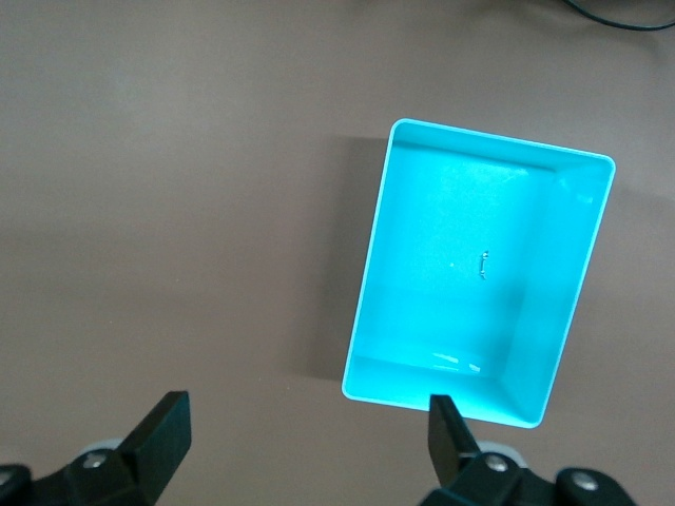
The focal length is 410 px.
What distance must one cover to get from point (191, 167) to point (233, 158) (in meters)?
0.057

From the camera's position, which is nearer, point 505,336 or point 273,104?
point 273,104

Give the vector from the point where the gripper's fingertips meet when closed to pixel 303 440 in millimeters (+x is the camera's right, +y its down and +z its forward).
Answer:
(-43, 214, 436)

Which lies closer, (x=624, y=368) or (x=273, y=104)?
(x=273, y=104)

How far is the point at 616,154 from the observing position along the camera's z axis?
0.524 metres

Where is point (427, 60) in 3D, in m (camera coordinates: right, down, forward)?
(0.110, -0.243, 0.508)

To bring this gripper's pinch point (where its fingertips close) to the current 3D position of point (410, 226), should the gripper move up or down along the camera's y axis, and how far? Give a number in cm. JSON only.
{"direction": "up", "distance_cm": 9.8}

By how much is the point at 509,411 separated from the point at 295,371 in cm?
28.7

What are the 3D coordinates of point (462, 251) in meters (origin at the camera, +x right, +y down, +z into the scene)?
(0.165, -0.004, 0.549)

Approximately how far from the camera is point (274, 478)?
0.611 meters

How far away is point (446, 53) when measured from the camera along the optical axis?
1.662ft

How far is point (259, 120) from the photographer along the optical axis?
1.718 feet

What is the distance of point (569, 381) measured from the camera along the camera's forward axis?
577 millimetres

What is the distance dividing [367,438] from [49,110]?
0.624 meters

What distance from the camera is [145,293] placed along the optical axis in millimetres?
565

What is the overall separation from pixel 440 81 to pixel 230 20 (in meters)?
0.273

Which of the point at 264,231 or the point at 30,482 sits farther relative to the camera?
the point at 264,231

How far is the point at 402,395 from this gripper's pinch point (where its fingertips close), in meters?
0.360

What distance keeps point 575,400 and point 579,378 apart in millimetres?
33

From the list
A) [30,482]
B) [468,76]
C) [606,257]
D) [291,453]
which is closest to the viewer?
[30,482]

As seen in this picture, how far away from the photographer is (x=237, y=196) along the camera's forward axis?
540 mm

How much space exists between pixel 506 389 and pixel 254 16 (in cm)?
59.1

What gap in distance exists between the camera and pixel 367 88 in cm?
51.5

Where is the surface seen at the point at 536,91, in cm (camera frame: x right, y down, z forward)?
(24.9, -20.7, 51.2)

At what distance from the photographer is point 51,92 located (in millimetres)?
521

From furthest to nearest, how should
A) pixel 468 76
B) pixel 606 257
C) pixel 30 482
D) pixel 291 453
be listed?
1. pixel 291 453
2. pixel 606 257
3. pixel 468 76
4. pixel 30 482

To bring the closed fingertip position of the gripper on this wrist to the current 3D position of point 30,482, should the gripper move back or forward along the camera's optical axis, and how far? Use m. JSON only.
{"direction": "back", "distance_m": 0.060}
